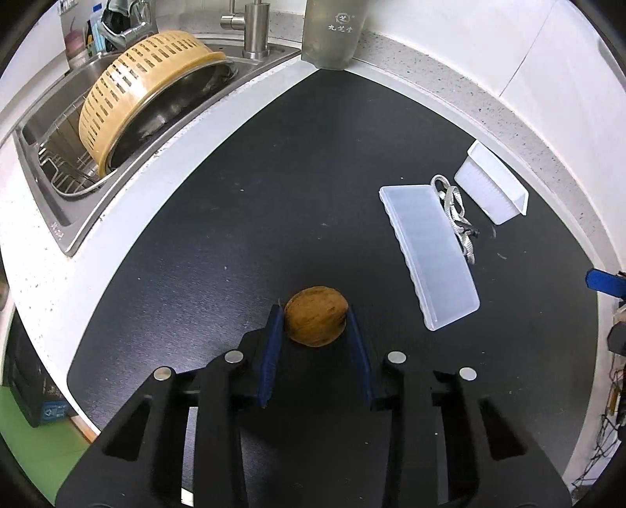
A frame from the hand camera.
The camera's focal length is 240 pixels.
What distance is there between the black countertop @ (273, 176) and the white plastic tray @ (490, 190)?
Answer: Roughly 0.189m in a straight line.
Distance of the black countertop @ (273, 176) from the lens?
Answer: Somewhere near 0.167m.
Tell me how far into the scene point (499, 273) sits, measured from the camera.
Answer: About 0.167m from the camera.
Checking: how far is the white plastic tray @ (490, 190) from my camera right now?
Answer: Close to 0.168m.
distance camera the brown walnut @ (315, 320)
Answer: About 0.117m.
The tan colander @ (141, 97) — depth?
Answer: It's 0.128m away.
Given point (377, 212) and point (376, 140), return the one farther from the camera.
Answer: Point (376, 140) sits farther back.
